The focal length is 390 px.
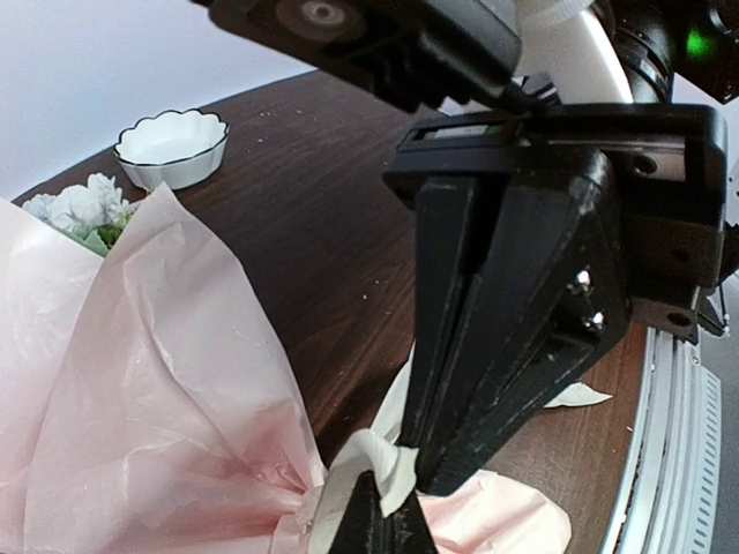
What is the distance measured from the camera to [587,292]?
0.083 m

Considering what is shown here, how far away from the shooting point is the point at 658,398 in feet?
1.030

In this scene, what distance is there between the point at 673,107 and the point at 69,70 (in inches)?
23.39

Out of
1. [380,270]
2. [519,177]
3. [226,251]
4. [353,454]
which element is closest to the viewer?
[519,177]

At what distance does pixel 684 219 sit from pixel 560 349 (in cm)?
5.0

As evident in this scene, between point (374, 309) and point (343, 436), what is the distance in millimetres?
116

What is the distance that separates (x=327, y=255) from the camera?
0.361 meters

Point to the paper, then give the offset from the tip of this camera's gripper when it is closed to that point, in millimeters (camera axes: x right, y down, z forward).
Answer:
(151, 382), offset (-117, -5, 78)

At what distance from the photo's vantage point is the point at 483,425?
3.44 inches

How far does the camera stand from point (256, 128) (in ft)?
1.655

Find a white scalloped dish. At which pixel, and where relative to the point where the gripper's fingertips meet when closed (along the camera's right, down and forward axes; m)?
[171, 143], offset (-0.271, -0.242, 0.339)

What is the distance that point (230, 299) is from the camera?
0.211 meters

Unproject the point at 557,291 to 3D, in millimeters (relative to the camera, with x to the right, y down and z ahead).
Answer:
(38, 1, 76)

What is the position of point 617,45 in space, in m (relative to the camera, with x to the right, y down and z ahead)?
(0.079, -0.081, 0.094)

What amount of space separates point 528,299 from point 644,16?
0.411ft

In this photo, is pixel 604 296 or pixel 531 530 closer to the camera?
pixel 604 296

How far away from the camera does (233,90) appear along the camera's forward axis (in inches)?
23.76

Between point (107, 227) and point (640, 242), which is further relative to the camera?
point (107, 227)

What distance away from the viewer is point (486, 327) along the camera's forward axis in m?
0.082
